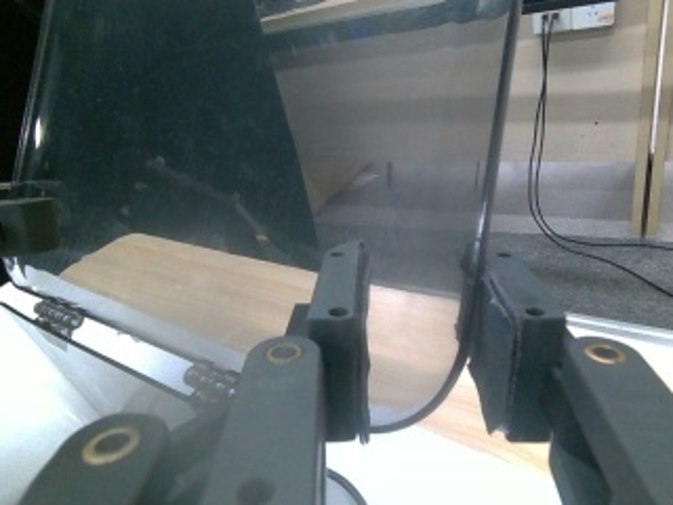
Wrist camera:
Operator: Find the depth of the point at 335,428.
Robot: about 8.0 cm
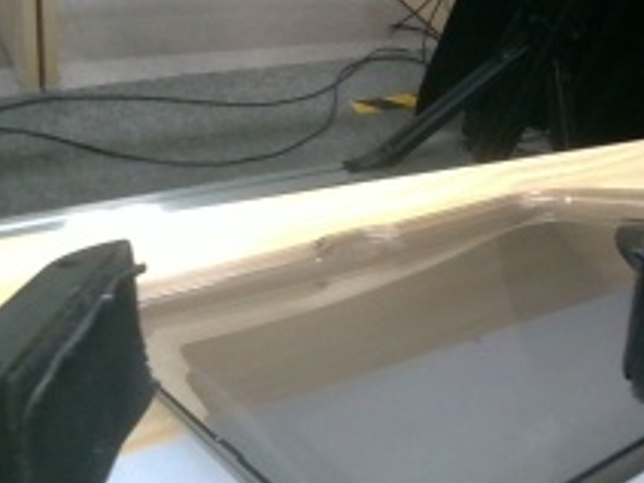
Operator: Find the depth of the point at 113,435.
Robot: about 8.5 cm
